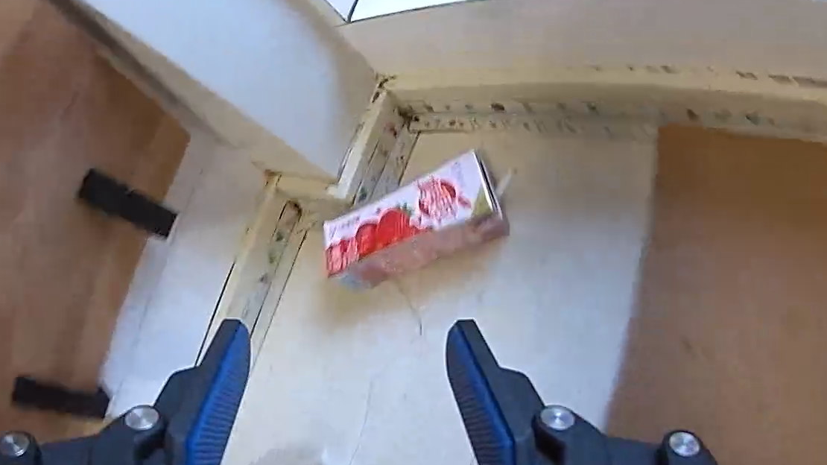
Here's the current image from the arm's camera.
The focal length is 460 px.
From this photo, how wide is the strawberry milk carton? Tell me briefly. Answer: Around 5.8 cm across.
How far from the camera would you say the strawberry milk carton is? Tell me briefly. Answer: 30.3 cm or so.
